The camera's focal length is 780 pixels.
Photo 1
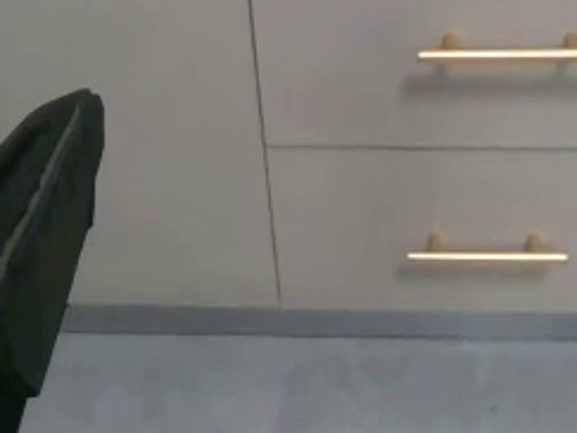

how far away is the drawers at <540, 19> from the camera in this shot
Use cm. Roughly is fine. 59
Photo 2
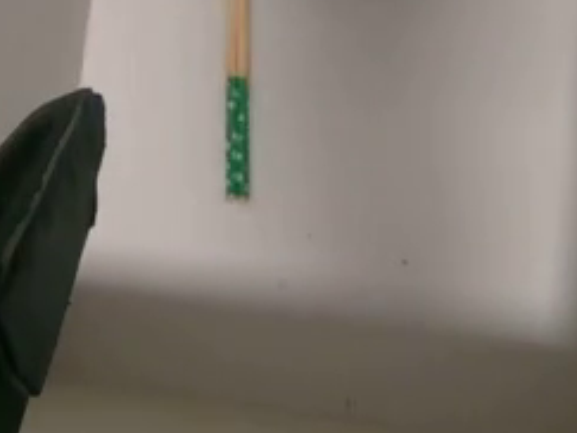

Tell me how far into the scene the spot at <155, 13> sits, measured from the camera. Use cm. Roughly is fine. 49
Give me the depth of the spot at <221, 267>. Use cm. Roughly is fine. 49
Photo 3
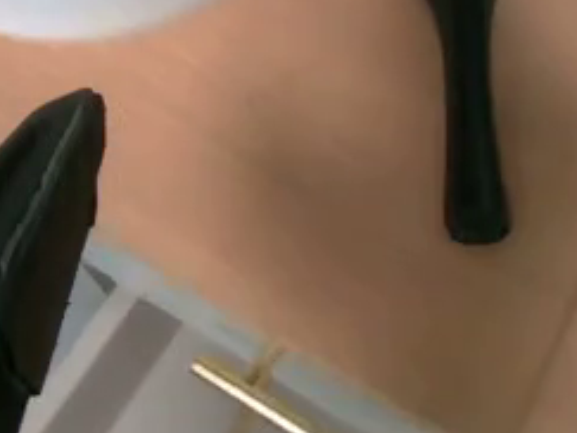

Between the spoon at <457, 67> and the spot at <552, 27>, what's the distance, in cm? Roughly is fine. 5
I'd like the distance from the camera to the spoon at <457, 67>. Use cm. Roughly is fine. 25
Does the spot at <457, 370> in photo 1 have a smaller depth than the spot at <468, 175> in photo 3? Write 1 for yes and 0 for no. 0
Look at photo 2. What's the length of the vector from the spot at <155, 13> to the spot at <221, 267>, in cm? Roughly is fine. 16
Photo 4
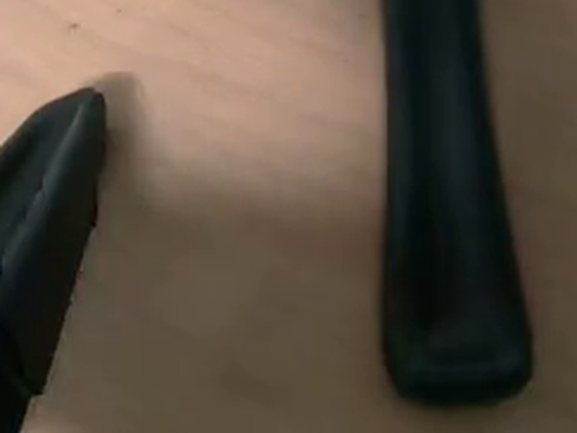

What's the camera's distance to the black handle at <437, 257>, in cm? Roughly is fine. 12
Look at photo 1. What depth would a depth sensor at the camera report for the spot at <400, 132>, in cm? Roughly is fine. 69
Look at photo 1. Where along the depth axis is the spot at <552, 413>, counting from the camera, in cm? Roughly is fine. 80
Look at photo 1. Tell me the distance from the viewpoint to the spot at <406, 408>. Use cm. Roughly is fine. 82
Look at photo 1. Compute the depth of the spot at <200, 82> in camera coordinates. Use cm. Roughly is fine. 67
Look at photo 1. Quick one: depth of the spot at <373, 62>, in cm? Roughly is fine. 64
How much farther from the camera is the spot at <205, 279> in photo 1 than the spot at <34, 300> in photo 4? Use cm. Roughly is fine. 78
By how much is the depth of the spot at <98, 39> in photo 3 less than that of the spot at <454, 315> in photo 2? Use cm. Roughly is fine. 19
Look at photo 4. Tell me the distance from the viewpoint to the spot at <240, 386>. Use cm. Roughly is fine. 12
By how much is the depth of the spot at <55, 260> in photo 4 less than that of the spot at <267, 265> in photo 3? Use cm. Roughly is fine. 14
